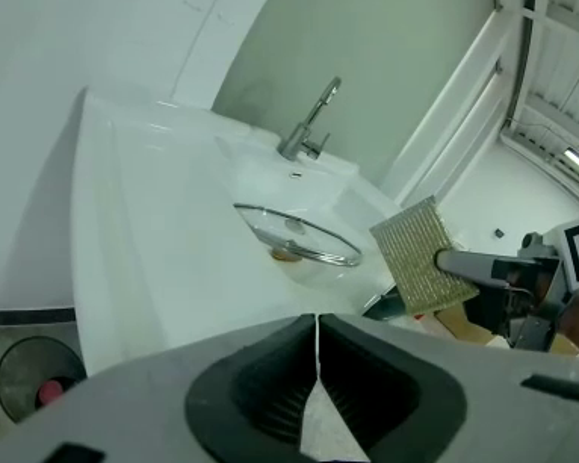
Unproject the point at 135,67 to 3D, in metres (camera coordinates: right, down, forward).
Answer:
(-0.300, -0.297, 0.327)

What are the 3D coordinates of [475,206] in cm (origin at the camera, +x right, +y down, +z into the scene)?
(360.0, -41.3, 359.9)

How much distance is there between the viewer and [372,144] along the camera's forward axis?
1.27 meters

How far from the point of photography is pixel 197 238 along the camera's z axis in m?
0.26

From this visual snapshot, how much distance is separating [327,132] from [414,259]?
0.87m

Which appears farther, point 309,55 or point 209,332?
point 309,55

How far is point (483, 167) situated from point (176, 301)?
5.11 meters

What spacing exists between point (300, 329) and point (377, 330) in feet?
0.11

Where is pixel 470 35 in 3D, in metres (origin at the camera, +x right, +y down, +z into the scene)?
(1.333, -1.443, 1.020)

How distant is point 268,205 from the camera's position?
2.068 ft

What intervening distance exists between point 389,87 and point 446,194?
2.67 m

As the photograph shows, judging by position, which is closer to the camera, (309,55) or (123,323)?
(123,323)

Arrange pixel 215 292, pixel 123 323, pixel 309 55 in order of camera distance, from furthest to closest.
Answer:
pixel 309 55 > pixel 215 292 > pixel 123 323

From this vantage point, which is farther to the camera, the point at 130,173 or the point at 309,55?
the point at 309,55

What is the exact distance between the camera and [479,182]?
3468 millimetres

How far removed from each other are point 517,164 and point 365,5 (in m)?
4.67

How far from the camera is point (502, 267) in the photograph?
169 millimetres

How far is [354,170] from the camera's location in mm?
1015

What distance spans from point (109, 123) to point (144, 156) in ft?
0.36

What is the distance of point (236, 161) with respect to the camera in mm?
497

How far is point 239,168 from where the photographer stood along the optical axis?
1.687ft

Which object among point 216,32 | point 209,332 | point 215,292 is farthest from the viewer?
point 216,32

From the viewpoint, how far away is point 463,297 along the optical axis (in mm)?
211
